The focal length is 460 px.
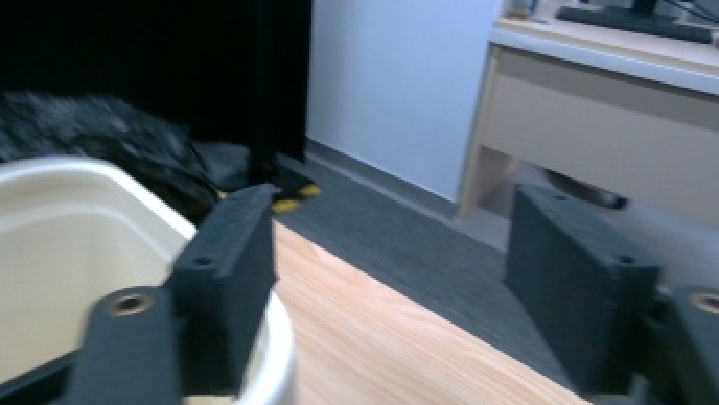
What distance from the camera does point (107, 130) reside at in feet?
1.431

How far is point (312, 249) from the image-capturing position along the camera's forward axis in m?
0.630

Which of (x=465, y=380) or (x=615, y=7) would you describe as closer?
(x=465, y=380)

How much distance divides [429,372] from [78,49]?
1.314 metres

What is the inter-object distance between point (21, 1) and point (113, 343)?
1412mm

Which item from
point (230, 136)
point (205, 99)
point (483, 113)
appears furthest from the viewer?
point (230, 136)

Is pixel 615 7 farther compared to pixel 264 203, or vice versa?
pixel 615 7

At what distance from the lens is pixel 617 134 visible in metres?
1.274

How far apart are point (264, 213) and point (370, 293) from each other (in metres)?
0.491

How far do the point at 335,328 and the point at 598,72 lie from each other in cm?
110.3

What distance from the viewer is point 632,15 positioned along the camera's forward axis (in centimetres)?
144.9

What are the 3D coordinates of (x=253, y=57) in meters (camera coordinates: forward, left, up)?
(1.535, 0.362, 0.499)

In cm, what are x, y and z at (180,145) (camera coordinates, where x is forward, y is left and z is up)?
(50.5, 20.1, 6.5)

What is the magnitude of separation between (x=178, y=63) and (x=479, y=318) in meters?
1.270

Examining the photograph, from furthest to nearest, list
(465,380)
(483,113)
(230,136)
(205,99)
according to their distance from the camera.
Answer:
(230,136), (205,99), (483,113), (465,380)

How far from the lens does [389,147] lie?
1.785m

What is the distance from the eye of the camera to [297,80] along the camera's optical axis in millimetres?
1582

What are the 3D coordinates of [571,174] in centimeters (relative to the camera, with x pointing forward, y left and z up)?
(141.3, -66.0, 8.8)

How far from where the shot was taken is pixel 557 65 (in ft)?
4.233

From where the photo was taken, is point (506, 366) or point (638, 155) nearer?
point (506, 366)

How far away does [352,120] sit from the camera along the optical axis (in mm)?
1851

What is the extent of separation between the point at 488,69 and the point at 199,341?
147.0cm

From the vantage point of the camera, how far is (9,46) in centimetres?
111.8
